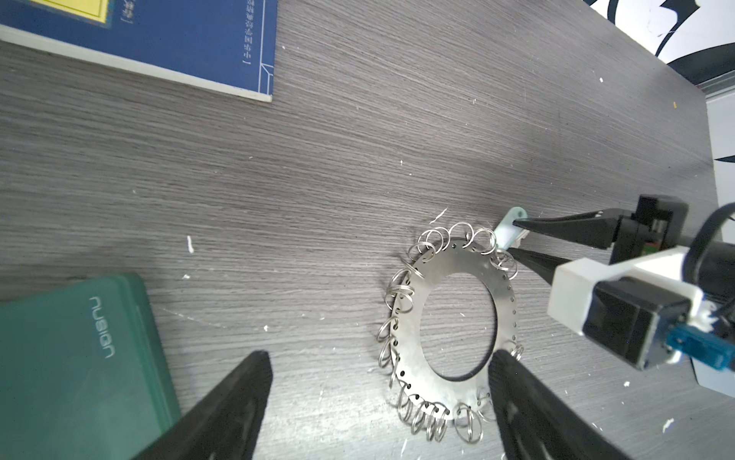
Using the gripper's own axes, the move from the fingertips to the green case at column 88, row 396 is 12.9 centimetres to the left, 3.1 centimetres down and 1.0 centimetres forward.
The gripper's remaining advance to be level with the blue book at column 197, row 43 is 12.8 centimetres.
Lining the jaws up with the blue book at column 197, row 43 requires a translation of 10.9 centimetres to the left and 10.7 centimetres up.
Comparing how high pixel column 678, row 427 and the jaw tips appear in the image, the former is lower.
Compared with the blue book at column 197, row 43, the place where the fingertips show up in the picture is lower.
